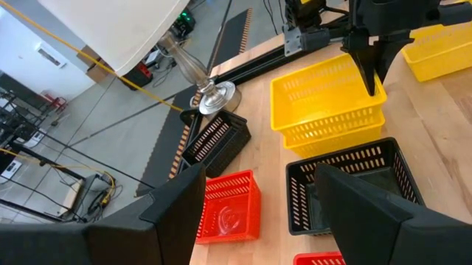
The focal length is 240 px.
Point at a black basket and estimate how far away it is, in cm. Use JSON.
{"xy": [220, 135], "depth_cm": 59.8}
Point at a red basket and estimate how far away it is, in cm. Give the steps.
Position in the image: (230, 221)
Edges: (227, 176), (227, 241)
Size in pixels = 241 - 176 = 65 px
True size ~ 11.0 cm
Distance = focal length * true size / size in pixels = 240 * 11.0 / 65 = 40.6 cm
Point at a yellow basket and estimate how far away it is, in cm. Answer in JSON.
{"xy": [323, 106], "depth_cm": 44.7}
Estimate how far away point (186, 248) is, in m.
0.08
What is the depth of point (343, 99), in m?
0.43
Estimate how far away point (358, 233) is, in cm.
7.4
